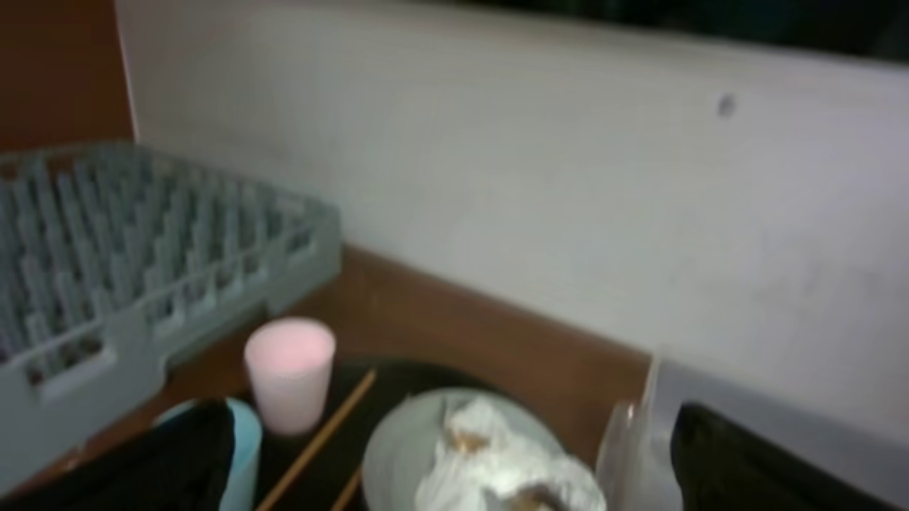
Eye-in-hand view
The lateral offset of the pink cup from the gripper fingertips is 155 mm left.
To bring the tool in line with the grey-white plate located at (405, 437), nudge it left.
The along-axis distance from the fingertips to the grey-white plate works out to 259 mm.
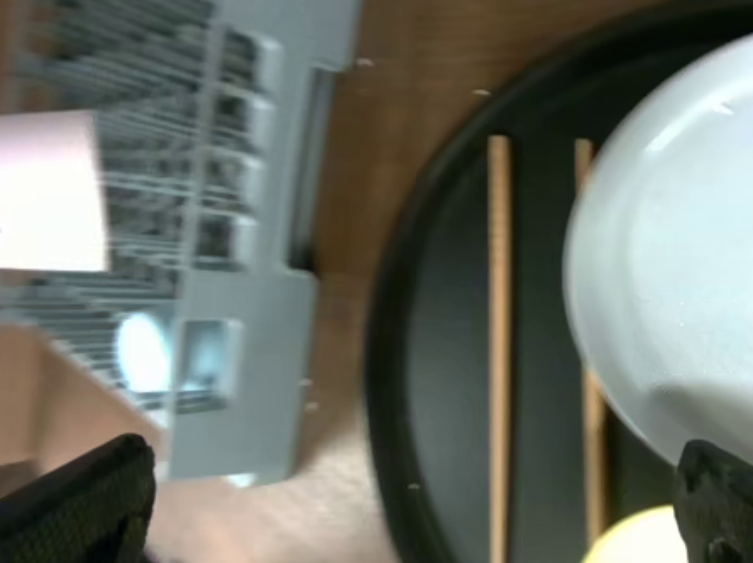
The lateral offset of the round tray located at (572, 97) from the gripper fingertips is 83 mm right.
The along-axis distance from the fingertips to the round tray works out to 229 mm.
